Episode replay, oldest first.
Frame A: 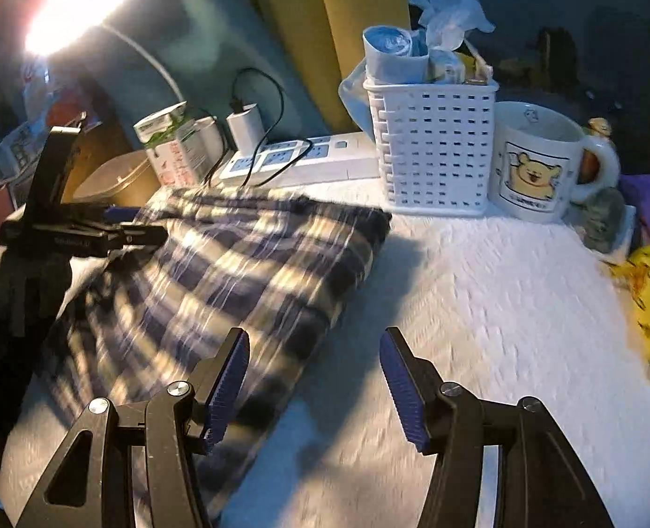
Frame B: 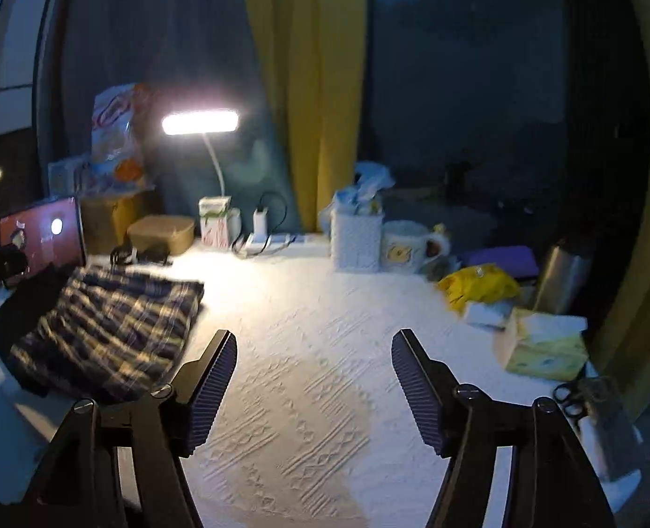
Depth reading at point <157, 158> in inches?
Relative to the camera, point <157, 158> sits at a depth of 23.7 inches.
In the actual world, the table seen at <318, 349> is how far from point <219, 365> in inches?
The direct distance between the table seen at <318, 349> and point <219, 365> works out to 11.5 inches.
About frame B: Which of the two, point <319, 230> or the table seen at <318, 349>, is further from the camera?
Seen from the camera, of point <319, 230> and the table seen at <318, 349> the further one is point <319, 230>.
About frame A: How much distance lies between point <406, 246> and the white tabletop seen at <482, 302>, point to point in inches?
Between point <406, 246> and the white tabletop seen at <482, 302>, the distance is 2.8 inches.
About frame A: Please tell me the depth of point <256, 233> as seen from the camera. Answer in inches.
The depth at point <256, 233> is 7.5 inches.
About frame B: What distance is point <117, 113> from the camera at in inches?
The distance from the camera to point <117, 113> is 20.3 inches.
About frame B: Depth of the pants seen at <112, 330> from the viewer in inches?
The distance from the camera to the pants seen at <112, 330> comes out to 12.0 inches.
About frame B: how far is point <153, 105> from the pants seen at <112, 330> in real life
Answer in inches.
The 3D distance between the pants seen at <112, 330> and point <153, 105> comes to 21.1 inches.
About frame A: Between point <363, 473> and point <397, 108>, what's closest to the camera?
Comparing how far point <363, 473> and point <397, 108> are from the camera, the nearer is point <363, 473>.
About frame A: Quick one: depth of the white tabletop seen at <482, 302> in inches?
The distance between the lens and the white tabletop seen at <482, 302> is 6.6 inches.
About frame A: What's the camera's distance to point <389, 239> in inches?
The camera is separated from point <389, 239> by 8.5 inches.
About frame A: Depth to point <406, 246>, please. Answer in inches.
Along the camera's viewing axis, point <406, 246> is 8.2 inches out.
